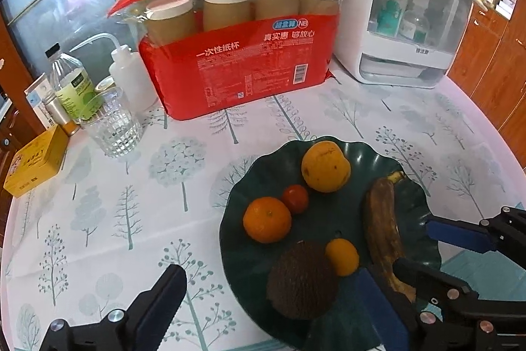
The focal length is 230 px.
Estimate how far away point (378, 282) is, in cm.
9.3
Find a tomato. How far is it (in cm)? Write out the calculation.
Pixel: (295, 196)
Opposite edges: (287, 187), (305, 209)
Span in the image = sqrt((305 - 287)^2 + (209 - 187)^2) = 28 px
Actual span: about 3.1 cm
Distance = focal length * actual span / span in the image = 230 * 3.1 / 28 = 25.5 cm
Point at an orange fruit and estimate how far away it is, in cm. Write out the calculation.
Pixel: (267, 219)
Opposite edges: (243, 222), (291, 217)
Span in the image = sqrt((291 - 243)^2 + (222 - 217)^2) = 48 px
Actual span: about 4.6 cm
Distance = focal length * actual span / span in the image = 230 * 4.6 / 48 = 22.0 cm
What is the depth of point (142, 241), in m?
0.25
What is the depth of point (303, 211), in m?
0.25
